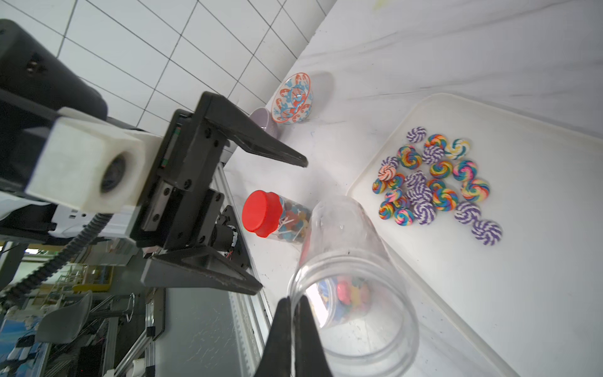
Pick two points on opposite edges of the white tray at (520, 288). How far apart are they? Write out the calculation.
Real size ≈ 28.1 cm
Opposite edges: (475, 101), (475, 344)
Size in pixels = 344 − 101 = 243 px
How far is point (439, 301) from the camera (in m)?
0.258
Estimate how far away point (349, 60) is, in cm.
48.1
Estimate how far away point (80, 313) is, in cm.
194.3
